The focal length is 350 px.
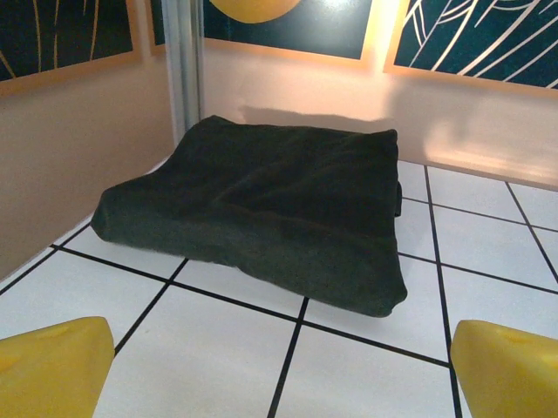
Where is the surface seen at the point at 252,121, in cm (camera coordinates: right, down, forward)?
(-3.7, -13.2, 50.9)

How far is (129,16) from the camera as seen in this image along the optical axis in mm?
380

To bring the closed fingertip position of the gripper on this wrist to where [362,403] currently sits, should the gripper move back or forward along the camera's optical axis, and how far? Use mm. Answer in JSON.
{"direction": "forward", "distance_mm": 98}

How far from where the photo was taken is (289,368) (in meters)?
0.21

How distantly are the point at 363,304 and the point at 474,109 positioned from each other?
0.33 m

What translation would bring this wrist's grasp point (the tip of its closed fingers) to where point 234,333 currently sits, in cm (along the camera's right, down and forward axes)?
(-2.9, 4.5, 12.9)

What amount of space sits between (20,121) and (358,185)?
0.29 meters

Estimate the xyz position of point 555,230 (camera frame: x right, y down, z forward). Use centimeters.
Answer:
(28.7, 2.0, 35.2)

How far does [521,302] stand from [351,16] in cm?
35.3

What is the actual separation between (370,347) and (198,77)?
16.70 inches

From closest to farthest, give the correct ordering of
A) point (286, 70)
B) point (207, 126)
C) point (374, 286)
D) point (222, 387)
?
point (222, 387) → point (374, 286) → point (207, 126) → point (286, 70)

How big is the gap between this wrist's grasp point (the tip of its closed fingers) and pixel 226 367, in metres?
0.13

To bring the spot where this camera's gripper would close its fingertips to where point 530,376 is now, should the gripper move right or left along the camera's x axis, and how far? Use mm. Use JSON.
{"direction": "right", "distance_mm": 48}

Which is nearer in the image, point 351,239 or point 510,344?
point 510,344

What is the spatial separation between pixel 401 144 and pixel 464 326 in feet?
1.35

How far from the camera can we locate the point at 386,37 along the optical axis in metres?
0.41

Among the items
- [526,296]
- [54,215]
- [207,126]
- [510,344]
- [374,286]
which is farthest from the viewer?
[207,126]

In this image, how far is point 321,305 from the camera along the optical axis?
0.25 m

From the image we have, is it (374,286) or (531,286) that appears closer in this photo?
(374,286)

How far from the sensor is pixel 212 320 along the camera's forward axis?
229 mm

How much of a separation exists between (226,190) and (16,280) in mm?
163

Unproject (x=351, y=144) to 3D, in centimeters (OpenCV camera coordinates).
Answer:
(7.8, -6.9, 36.1)

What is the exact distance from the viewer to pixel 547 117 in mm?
405

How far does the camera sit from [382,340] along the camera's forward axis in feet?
0.75

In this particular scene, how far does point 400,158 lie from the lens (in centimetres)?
47.1

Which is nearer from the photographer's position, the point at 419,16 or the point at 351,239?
the point at 351,239

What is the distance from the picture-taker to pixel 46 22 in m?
0.29
